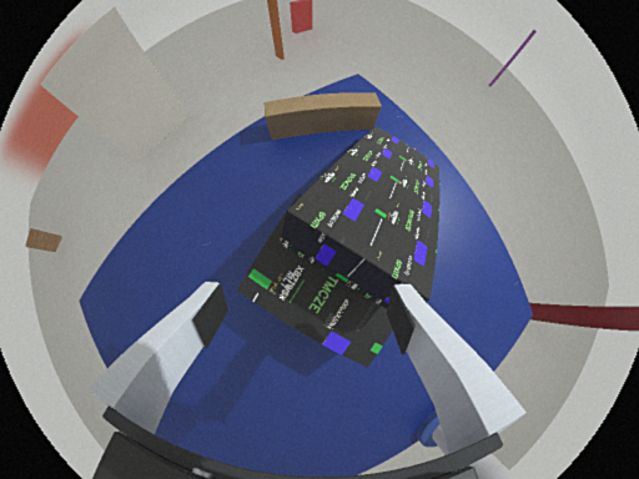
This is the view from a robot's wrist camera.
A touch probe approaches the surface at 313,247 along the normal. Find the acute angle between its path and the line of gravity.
60 deg

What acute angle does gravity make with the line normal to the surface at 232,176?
0 deg

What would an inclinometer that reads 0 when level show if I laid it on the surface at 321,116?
90 deg

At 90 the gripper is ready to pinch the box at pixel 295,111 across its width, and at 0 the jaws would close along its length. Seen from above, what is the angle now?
9 deg

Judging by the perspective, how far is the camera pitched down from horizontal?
81 deg

